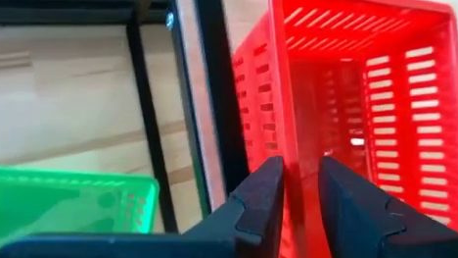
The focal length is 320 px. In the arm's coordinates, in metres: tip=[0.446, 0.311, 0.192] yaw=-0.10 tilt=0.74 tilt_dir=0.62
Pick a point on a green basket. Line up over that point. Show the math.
Green basket: pixel (22, 202)
Going straight down, the gripper lands at: (161, 160)
Offset right in the image: about -0.094 m
Offset up in the image: about -0.027 m
Image right, in the arm's axes = (cos(yaw), sin(yaw)) = (cos(-0.10), sin(-0.10)) = (0.995, -0.100)
Image up, in the arm's axes = (-sin(yaw), cos(yaw)) = (0.100, 0.995)
Move = offset right * image right + offset up * image up = -0.094 * (0.995, -0.100) + (-0.027) * (0.100, 0.995) = (-0.096, -0.017) m
Goal = tip + move = (0.446, 0.311) + (-0.096, -0.017) = (0.350, 0.294) m
Distance to move = sqrt((-0.096)^2 + (-0.017)^2) = 0.097 m
Already lined up (within 0.02 m)? 0.097 >= 0.02, so no
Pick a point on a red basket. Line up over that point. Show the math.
Red basket: pixel (347, 54)
Going straight down, the gripper lands at: (161, 160)
Offset right in the image: about 0.070 m
Offset up in the image: about 0.065 m
Image right, in the arm's axes = (cos(yaw), sin(yaw)) = (cos(-0.10), sin(-0.10)) = (0.995, -0.100)
Image up, in the arm's axes = (-sin(yaw), cos(yaw)) = (0.100, 0.995)
Move = offset right * image right + offset up * image up = 0.070 * (0.995, -0.100) + 0.065 * (0.100, 0.995) = (0.076, 0.058) m
Goal = tip + move = (0.446, 0.311) + (0.076, 0.058) = (0.522, 0.369) m
Distance to move = sqrt(0.076^2 + 0.058^2) = 0.096 m
Already lined up (within 0.02 m)? 0.096 >= 0.02, so no
